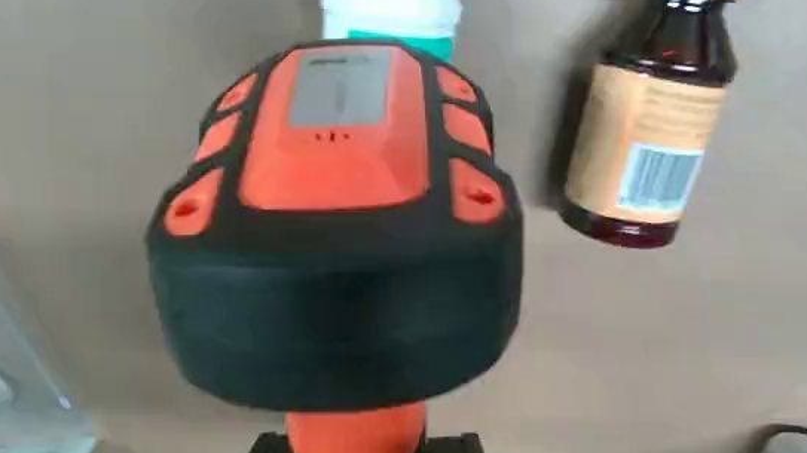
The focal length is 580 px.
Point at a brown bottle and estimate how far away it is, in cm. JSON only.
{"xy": [663, 72], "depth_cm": 17.7}
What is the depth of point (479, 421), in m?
0.31
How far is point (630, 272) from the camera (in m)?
0.26
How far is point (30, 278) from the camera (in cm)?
28.2
